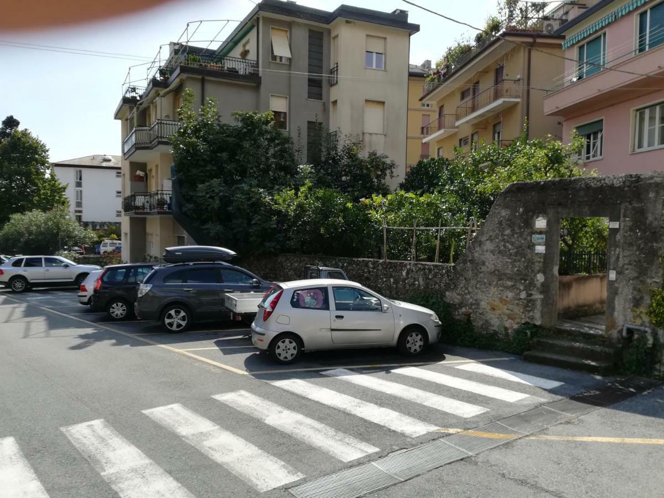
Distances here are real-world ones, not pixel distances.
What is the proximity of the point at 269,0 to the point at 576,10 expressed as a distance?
14.1m

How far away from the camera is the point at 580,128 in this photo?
20391 mm

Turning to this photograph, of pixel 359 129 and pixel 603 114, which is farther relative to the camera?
pixel 359 129

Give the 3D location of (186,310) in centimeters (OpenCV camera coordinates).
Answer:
(-375, 159, 1317)

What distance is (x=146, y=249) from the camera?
31.9 m

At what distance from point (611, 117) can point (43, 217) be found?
1331 inches

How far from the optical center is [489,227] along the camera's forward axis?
35.9 feet

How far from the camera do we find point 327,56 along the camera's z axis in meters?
26.0

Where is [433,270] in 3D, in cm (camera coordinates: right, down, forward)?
(245, 53, 1238)

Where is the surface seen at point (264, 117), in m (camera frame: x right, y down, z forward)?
(-2.75, -5.41, 20.98)

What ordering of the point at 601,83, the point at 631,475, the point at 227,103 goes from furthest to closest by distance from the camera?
the point at 227,103, the point at 601,83, the point at 631,475

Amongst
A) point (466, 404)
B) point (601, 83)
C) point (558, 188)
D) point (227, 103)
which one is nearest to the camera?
point (466, 404)

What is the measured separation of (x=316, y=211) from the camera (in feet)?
54.1

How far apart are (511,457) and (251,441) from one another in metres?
2.82

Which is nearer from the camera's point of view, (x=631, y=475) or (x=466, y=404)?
(x=631, y=475)

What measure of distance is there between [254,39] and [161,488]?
24.0 m

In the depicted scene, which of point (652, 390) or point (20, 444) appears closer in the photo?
point (20, 444)

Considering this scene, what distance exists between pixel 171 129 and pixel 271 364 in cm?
1840

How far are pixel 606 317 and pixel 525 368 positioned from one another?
1.66 meters

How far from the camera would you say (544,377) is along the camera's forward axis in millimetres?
8609

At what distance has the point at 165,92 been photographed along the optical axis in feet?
84.0

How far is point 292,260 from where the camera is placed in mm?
17547

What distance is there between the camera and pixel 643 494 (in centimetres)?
462
